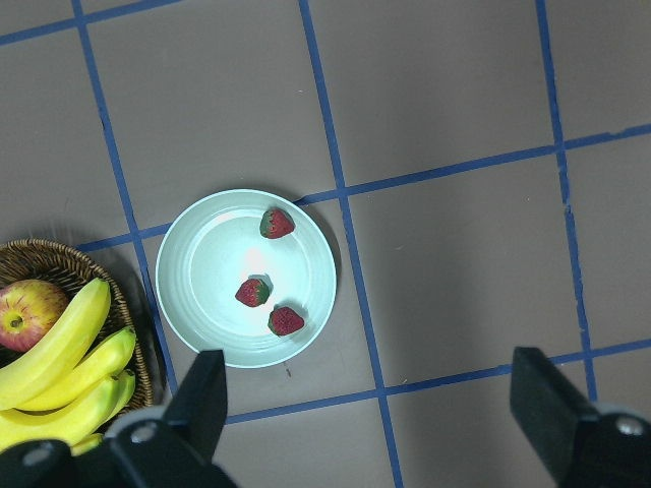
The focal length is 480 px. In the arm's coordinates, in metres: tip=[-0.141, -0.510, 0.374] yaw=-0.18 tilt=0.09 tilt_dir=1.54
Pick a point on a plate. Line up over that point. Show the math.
Plate: pixel (203, 276)
Spot straight below the gripper: (356, 237)
Offset right in the picture: about -0.173 m
Offset up in the picture: about -0.041 m
Picture right, in the arm's axes = (cos(yaw), sin(yaw)) = (cos(-0.18), sin(-0.18)) = (0.984, -0.179)
Picture up, in the arm's axes = (-sin(yaw), cos(yaw)) = (0.179, 0.984)
Move = offset right * picture right + offset up * picture up = -0.173 * (0.984, -0.179) + (-0.041) * (0.179, 0.984) = (-0.178, -0.009) m
Target = tip + move = (-0.141, -0.510) + (-0.178, -0.009) = (-0.319, -0.519) m
Distance to move = sqrt((-0.178)^2 + (-0.009)^2) = 0.178 m
Lined up before moving (within 0.02 m)? 0.178 >= 0.02, so no
